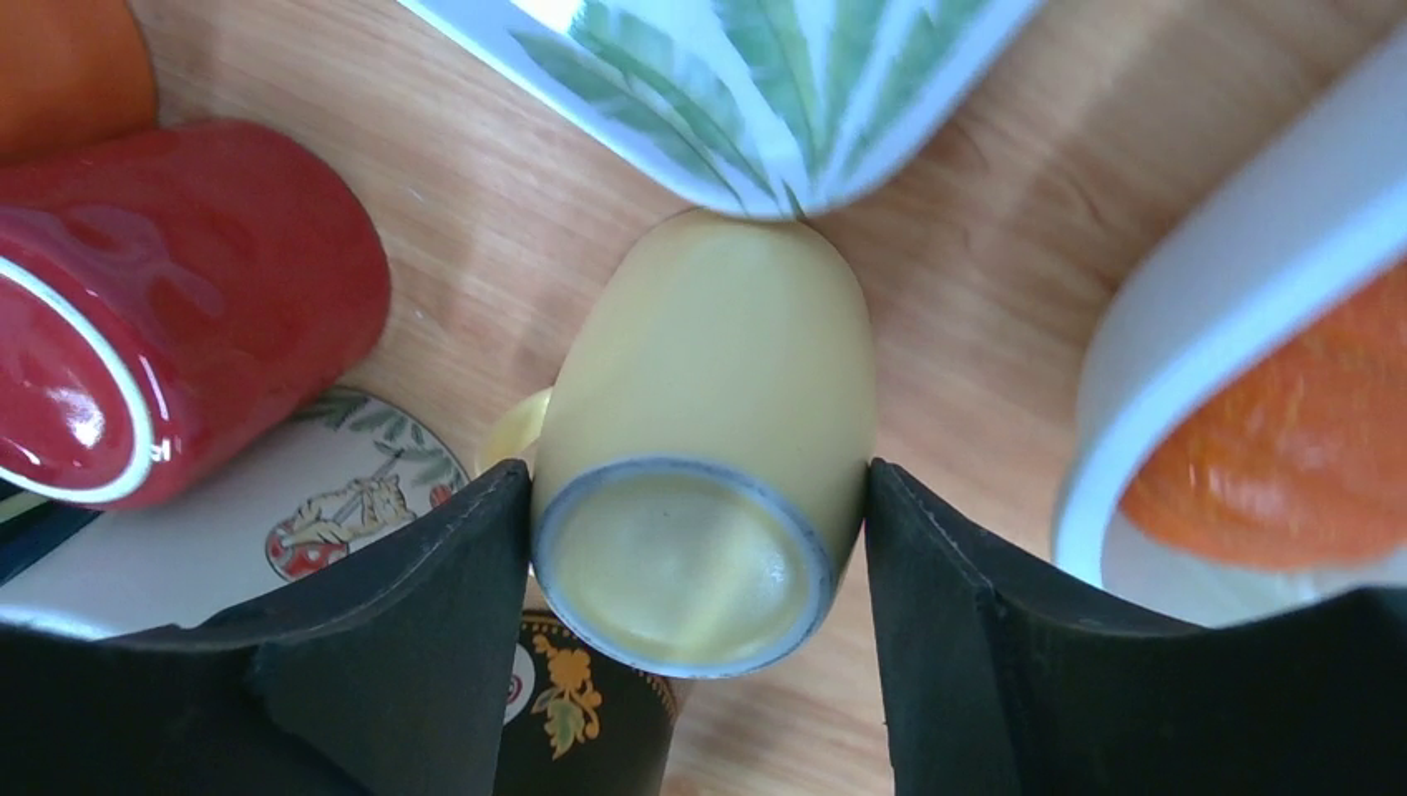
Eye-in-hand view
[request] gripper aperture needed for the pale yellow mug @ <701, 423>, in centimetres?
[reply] About 7.0 centimetres across.
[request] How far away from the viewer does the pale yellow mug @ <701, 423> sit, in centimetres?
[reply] Roughly 12.2 centimetres from the viewpoint.
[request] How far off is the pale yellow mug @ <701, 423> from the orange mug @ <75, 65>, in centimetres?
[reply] It's about 20.0 centimetres.
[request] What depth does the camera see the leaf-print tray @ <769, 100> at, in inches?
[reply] It's roughly 7.1 inches from the lens.
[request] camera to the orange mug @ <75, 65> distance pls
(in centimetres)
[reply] 18.7 centimetres.
